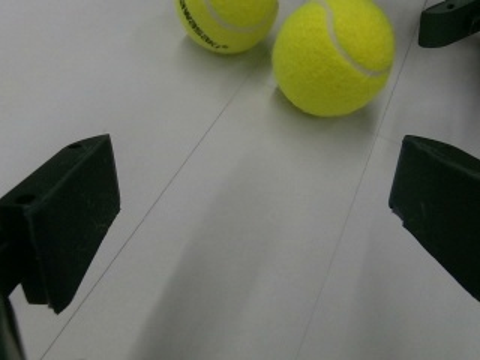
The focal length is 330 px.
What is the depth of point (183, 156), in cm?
18.2
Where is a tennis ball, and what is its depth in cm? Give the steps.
Location: (333, 47)
Endpoints: (272, 58), (392, 58)
Size in pixels = 392 - 272 = 120 px
Physical size ≈ 6.2 cm
Distance from the camera = focal length * physical size / size in pixels = 330 * 6.2 / 120 = 17.1 cm
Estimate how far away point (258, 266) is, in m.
0.156
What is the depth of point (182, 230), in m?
0.161
